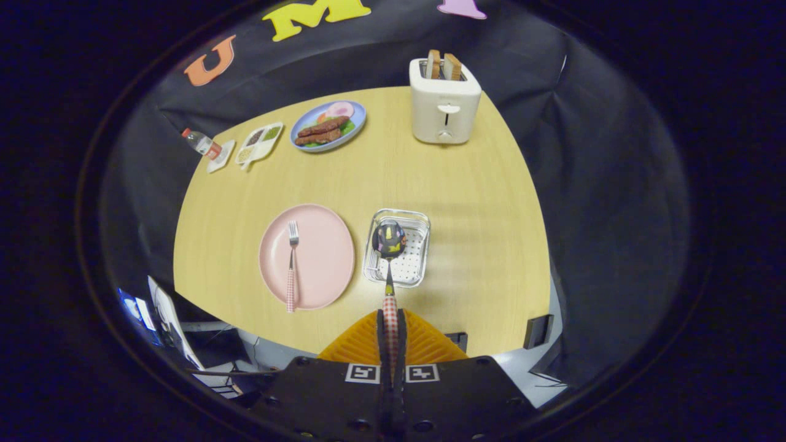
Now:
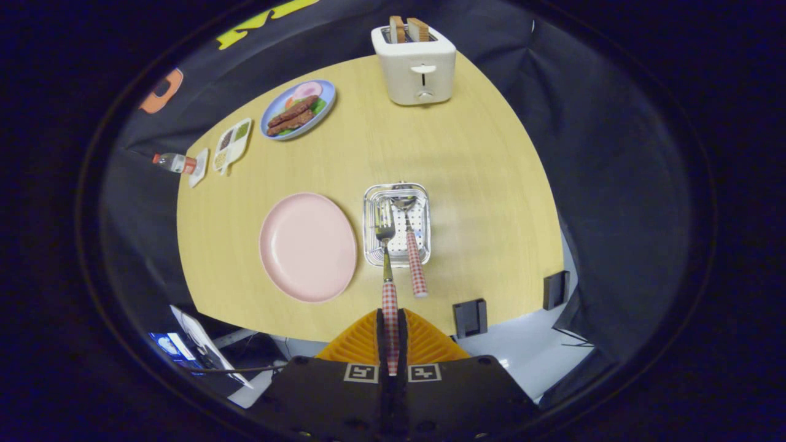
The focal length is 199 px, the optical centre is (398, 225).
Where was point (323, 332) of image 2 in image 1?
[300, 339]
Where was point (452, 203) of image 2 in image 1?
[450, 238]
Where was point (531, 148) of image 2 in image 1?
[534, 195]
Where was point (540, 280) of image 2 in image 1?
[524, 321]
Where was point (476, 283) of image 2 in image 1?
[461, 317]
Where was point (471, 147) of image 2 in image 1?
[478, 189]
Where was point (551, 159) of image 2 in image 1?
[555, 209]
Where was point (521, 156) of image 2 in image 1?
[523, 202]
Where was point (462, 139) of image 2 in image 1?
[471, 180]
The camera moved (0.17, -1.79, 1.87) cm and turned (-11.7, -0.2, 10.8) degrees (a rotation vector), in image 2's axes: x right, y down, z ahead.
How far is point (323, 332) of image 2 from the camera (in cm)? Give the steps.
Same point in image 1: (300, 339)
Lens distortion: too large to triangulate
Depth by eye ≈ 30.9 cm
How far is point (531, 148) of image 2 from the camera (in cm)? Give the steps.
Same point in image 1: (534, 195)
Lens distortion: too large to triangulate
Depth by eye ≈ 29.8 cm
